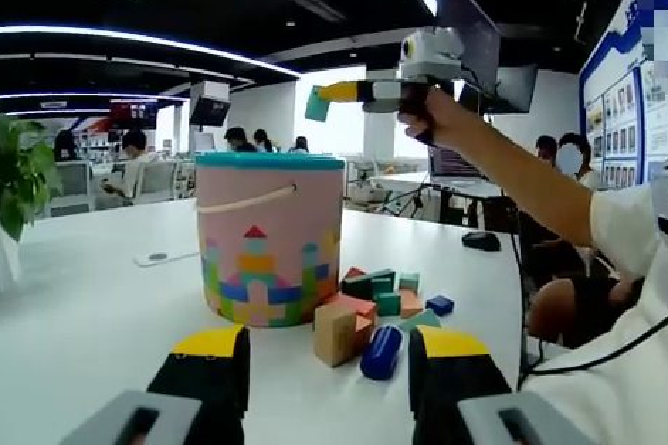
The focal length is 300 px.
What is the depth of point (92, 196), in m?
2.114
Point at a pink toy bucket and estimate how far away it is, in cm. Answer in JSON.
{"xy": [265, 252], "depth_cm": 31.8}
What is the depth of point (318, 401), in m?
0.218
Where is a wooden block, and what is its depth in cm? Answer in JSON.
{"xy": [334, 332], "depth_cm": 25.9}
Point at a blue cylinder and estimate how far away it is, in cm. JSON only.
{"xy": [382, 352], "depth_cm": 25.1}
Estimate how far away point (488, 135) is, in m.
0.335
